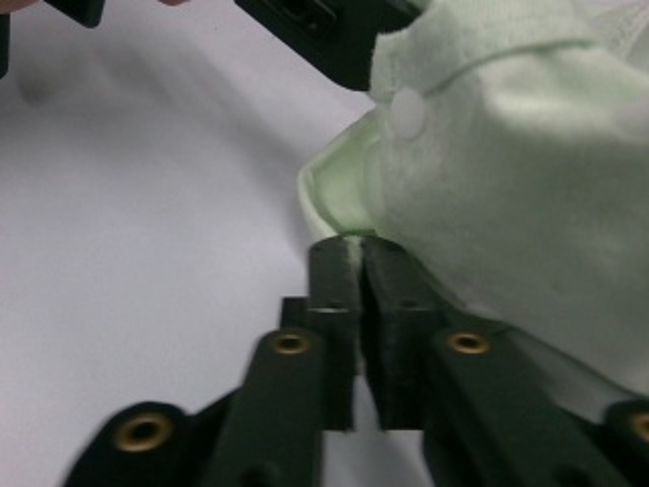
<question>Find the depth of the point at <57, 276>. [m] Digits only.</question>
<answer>0.125</answer>
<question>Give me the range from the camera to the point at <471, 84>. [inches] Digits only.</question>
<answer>2.6</answer>
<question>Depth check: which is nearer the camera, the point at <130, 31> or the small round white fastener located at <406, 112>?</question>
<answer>small round white fastener located at <406, 112></answer>
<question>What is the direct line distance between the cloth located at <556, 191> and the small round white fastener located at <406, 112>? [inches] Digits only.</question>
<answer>1.3</answer>
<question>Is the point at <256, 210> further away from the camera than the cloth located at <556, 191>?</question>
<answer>Yes</answer>
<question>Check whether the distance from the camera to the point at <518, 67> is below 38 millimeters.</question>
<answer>No</answer>
